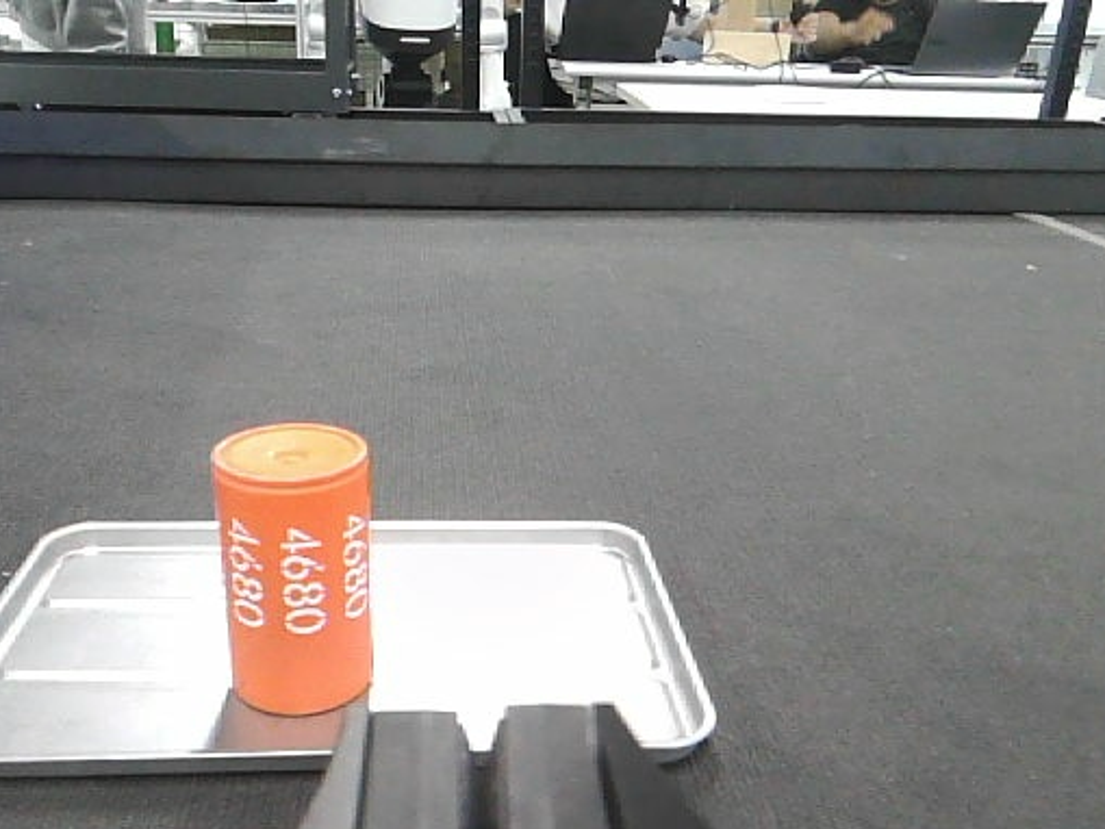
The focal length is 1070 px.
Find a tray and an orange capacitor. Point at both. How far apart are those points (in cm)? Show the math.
Tray: pixel (98, 630), depth ≈ 36.9 cm
Orange capacitor: pixel (294, 565), depth ≈ 30.6 cm
Offset in the image plane ≈ 8.2 cm
Depth offset = 36.9 − 30.6 = 6.3 cm
Straight-line distance = √(offset in the image plane² + depth offset²) = √(8.2² + 6.3²) = 10.3 cm
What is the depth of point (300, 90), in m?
1.638
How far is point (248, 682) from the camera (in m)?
0.328
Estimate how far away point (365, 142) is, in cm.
98.6
